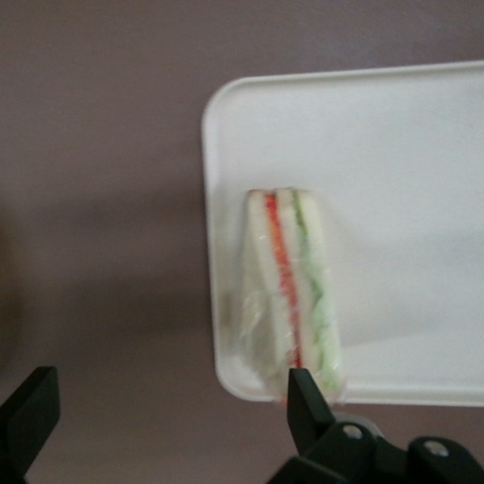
Input: the 3d offset from hand to the sandwich seen at (291,286) in hand frame
Use a full sentence.
Output: For the tool tip to get to the sandwich seen at (291,286), move it 7.0 cm right, 1.0 cm up and 10.0 cm forward.
